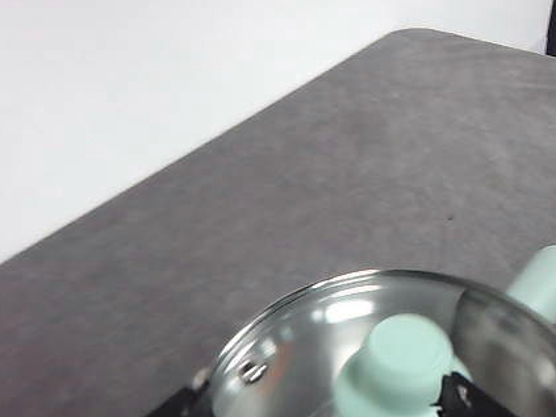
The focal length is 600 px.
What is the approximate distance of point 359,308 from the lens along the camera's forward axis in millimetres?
286

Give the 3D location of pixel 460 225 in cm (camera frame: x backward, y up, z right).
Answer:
(-52.2, -1.5, 16.3)

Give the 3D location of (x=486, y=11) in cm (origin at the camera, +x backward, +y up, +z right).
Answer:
(-108.2, 35.5, 37.7)

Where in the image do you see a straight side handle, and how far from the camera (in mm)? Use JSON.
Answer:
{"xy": [550, 283], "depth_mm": 299}

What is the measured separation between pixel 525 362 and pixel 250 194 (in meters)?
0.369

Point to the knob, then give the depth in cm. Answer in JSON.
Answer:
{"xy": [402, 382], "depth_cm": 18.8}

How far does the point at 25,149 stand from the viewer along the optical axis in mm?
527

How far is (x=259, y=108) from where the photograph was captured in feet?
2.364

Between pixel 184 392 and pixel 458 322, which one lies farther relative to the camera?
pixel 458 322

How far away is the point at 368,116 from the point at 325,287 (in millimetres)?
437

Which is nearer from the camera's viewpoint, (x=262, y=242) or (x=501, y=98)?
(x=262, y=242)

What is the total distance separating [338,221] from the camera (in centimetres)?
54.2

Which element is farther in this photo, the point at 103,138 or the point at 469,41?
the point at 469,41

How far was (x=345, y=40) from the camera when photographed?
0.798m

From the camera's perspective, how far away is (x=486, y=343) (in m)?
0.270

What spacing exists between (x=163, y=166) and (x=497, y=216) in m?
0.340

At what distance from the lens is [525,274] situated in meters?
0.308

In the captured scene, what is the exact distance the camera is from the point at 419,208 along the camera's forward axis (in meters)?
0.547

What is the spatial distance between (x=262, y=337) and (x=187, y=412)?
0.166m
